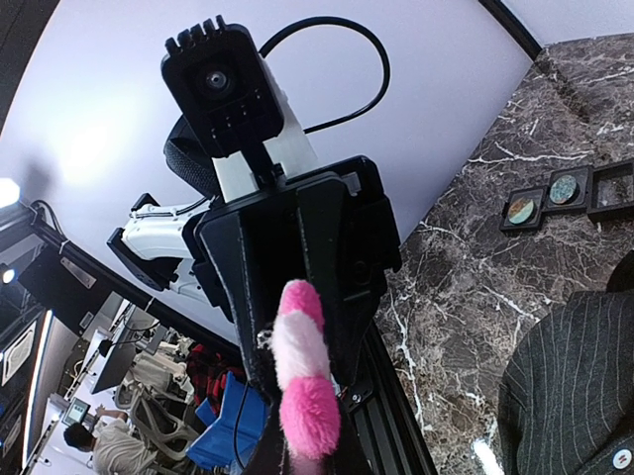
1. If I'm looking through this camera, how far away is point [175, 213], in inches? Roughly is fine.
~17 inches
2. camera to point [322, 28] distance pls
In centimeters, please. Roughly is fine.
~55 centimeters
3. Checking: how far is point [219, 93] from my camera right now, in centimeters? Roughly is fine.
~12 centimeters
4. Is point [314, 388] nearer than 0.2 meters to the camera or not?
yes
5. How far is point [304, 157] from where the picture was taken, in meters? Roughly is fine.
~0.17 meters
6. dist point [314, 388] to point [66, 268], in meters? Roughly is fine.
~0.94 meters
